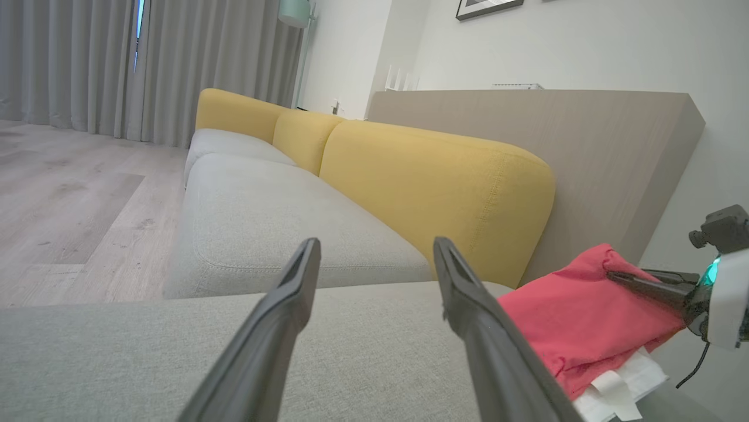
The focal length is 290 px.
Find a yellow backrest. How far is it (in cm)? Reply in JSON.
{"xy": [461, 188], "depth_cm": 76.3}
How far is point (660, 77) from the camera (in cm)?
84.2
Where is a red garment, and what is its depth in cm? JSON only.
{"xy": [586, 323], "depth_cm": 31.7}
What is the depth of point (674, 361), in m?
0.70
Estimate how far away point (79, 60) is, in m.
2.37
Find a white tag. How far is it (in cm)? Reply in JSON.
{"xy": [610, 384], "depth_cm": 26.0}
